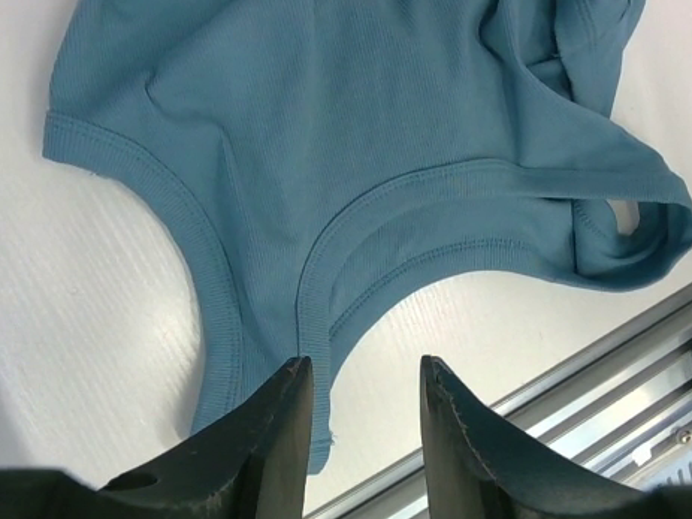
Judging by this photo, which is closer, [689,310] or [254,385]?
[254,385]

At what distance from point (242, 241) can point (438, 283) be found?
0.12 meters

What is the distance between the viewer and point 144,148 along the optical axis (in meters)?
0.25

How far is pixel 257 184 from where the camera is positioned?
267 millimetres

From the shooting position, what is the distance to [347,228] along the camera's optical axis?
293 mm

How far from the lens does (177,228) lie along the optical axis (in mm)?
273

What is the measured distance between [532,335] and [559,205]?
3.24 inches

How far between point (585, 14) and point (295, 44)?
14.4 centimetres

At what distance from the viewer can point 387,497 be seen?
0.34 m

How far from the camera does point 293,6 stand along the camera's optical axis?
0.25 meters

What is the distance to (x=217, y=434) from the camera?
0.300 feet

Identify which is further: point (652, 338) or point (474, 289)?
point (652, 338)

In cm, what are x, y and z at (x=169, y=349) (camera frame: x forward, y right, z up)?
(28.4, -8.6, -4.4)

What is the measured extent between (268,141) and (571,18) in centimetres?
16.1

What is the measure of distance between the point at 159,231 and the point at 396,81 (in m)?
0.13

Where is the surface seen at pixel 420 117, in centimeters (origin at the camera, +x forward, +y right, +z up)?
(27.9, 3.5, 6.7)

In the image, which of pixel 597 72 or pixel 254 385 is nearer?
pixel 254 385

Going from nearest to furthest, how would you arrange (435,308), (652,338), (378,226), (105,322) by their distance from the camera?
(105,322)
(378,226)
(435,308)
(652,338)

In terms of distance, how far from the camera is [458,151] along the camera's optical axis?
29.0 cm

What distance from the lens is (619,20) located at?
0.30 m

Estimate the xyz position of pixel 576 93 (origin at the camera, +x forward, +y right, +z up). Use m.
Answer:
(0.317, 0.125, 0.090)

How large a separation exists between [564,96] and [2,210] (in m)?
0.28

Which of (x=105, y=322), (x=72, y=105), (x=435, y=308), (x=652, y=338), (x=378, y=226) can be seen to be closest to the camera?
(x=72, y=105)
